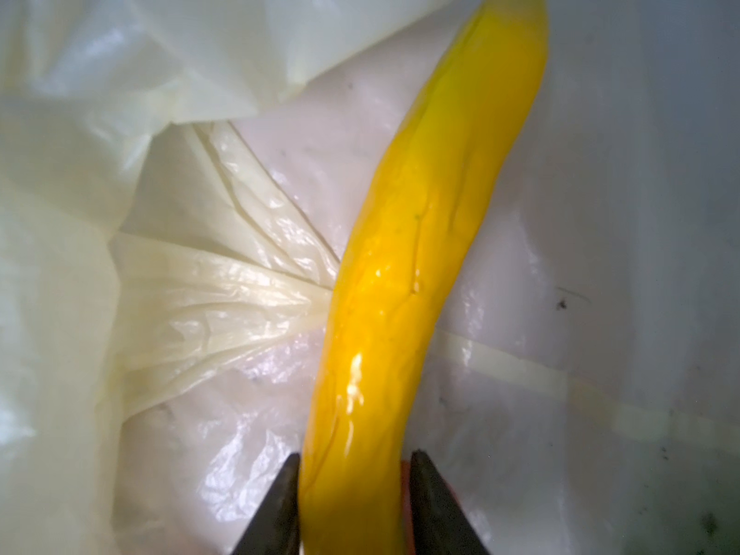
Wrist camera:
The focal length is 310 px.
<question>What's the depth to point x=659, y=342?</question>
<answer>10.4 cm</answer>
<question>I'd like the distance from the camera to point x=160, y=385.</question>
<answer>9.0 cm</answer>
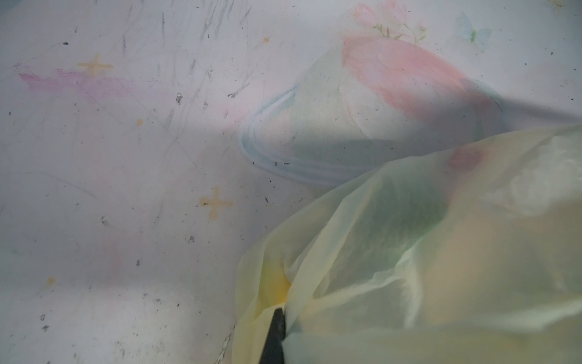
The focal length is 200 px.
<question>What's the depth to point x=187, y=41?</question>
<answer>17.0 cm</answer>
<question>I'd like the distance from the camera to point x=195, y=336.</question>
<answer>14.1 cm</answer>
